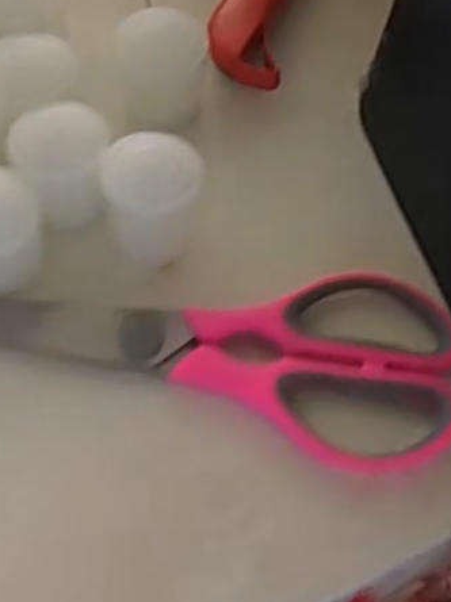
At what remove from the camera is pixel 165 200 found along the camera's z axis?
0.34 meters

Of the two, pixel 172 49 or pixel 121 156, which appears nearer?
pixel 121 156

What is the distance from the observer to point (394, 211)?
38.5 centimetres

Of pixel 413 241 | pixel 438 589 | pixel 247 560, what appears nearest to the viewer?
pixel 247 560

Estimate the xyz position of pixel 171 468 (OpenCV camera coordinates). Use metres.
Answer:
(-0.019, 0.059, 0.325)

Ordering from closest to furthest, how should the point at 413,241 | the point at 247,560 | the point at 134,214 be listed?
the point at 247,560
the point at 134,214
the point at 413,241

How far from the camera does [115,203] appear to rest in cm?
34.2

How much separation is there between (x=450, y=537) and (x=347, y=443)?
0.156ft

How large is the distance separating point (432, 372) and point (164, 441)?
0.10m

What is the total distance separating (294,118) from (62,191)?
0.12 metres

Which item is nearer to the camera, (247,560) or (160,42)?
(247,560)

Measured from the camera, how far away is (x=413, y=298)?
35.3 cm

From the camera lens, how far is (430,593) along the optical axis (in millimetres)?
592

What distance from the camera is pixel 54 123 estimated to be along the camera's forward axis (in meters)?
0.35

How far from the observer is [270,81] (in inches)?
15.84

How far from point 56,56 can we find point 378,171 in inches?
5.66

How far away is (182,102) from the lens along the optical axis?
0.39 m

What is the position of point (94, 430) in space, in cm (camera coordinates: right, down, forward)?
(-4.8, 4.7, 33.3)

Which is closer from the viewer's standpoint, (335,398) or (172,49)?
(335,398)

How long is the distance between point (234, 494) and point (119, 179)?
12.2 centimetres

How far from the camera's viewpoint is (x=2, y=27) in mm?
386

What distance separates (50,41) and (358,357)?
0.585 feet

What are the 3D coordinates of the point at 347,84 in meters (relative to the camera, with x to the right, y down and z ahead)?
(0.056, -0.099, 0.418)
